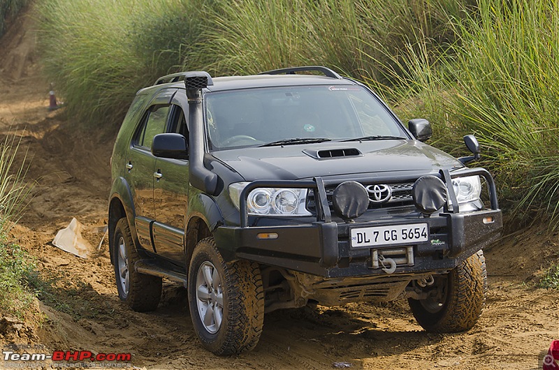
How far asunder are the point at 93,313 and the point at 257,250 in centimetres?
467

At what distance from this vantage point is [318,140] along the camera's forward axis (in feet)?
40.0

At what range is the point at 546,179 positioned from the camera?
14.6m

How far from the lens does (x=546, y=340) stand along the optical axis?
11125mm

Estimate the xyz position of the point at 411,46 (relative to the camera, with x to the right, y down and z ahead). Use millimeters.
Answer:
(1632, -1709, 20437)

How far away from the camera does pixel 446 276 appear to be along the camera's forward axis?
11.8m

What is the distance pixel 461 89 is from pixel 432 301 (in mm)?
5646

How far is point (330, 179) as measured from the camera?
1016 centimetres

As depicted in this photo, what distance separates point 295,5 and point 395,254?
595 inches

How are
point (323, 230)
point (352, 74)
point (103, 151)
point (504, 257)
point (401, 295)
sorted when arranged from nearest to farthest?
point (323, 230), point (401, 295), point (504, 257), point (352, 74), point (103, 151)

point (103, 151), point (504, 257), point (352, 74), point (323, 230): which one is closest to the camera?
point (323, 230)

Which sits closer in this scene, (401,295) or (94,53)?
(401,295)

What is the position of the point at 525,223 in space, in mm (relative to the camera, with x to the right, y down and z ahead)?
(2360, 372, 15891)

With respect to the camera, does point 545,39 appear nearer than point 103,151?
Yes

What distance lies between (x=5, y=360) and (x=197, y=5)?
21490 millimetres

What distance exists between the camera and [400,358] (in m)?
11.4

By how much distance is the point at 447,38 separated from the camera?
71.7 feet

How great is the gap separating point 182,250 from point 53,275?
5043 mm

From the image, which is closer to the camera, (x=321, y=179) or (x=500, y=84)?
(x=321, y=179)

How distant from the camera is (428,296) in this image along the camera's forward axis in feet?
39.8

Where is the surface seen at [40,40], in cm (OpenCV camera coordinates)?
(-664, -400, 4600)

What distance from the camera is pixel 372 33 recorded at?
931 inches

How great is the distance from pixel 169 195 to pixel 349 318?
6.52ft
